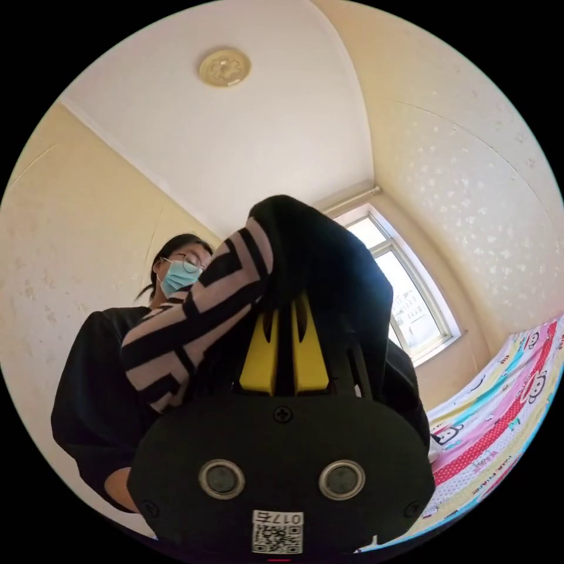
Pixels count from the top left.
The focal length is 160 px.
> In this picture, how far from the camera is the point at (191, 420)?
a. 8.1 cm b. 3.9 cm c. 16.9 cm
b. 3.9 cm
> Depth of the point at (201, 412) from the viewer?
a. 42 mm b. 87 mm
a. 42 mm
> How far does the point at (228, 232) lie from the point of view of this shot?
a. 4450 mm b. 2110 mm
b. 2110 mm
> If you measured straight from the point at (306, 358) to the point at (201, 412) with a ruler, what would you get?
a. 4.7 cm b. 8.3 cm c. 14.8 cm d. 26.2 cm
a. 4.7 cm
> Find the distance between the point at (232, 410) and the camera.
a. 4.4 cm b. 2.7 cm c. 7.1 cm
a. 4.4 cm
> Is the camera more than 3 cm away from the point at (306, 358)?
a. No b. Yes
b. Yes
